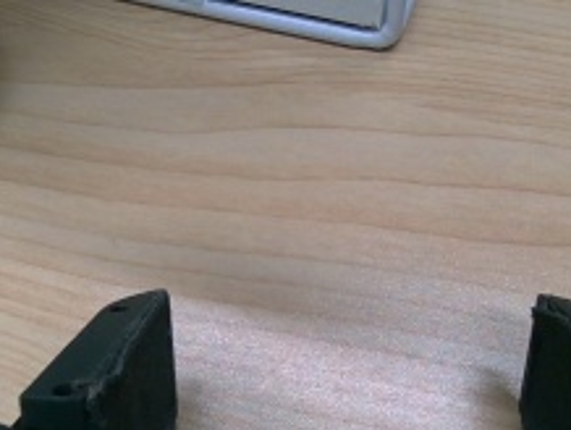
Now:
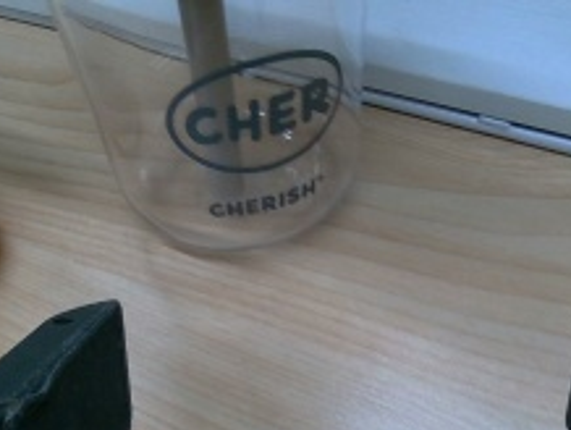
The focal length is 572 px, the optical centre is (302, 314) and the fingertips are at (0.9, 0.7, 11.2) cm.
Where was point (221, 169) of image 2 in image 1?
out of view
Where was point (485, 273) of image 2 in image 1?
[147, 184]
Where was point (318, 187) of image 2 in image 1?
out of view
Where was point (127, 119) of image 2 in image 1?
out of view
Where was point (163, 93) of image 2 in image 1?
out of view
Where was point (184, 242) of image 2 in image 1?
out of view
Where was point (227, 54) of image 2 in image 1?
out of view
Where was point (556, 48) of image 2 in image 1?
out of view
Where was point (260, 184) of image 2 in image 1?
out of view
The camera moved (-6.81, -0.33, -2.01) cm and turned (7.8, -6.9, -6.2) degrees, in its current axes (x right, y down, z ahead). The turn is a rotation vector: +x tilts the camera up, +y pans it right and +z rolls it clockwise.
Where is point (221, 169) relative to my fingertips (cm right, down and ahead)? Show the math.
In image 1: out of view, so can't triangulate
Depth ≈ 13.6 cm
Right of the camera = (x − centre x) × depth / focal length = (221 − 302) × 13.6 / 572 = -1.9 cm
Down from the camera = (y − centre y) × depth / focal length = (169 − 314) × 13.6 / 572 = -3.4 cm
Offset = (right, down, depth) − fingertips = (-1.9, -3.4, 13.6) − (0.9, 0.7, 11.2) = (-2.8, -4.1, 2.4) cm
Would the fingertips close on that exact spot? no
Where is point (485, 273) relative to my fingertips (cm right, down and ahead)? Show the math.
In image 1: (147, 184)
Lens distortion: small
Corrected for the turn = (147, 184) rotated by (-7.8, 6.9, 6.2) degrees = (232, 254)
Parallax in x = 232 − 485 = -253 px
Pixels from centre = 232 − 302 = -70 px
Depth = (focal length × move right − pixels from centre × move ahead) / parallax = (572 × (-6.81) − (-70) × (-2.01)) / (-253) = (-3895.32 − 140.7) / (-253) = -4036.02 / (-253) = 16.0 cm
Right of the camera = (x − centre x) × depth / focal length = (485 − 302) × 16.0 / 572 = 5.1 cm
Down from the camera = (y − centre y) × depth / focal length = (273 − 314) × 16.0 / 572 = -1.1 cm
Offset = (right, down, depth) − fingertips = (5.1, -1.1, 16.0) − (0.9, 0.7, 11.2) = (4.2, -1.8, 4.8) cm
Would the fingertips close on that exact spot? no
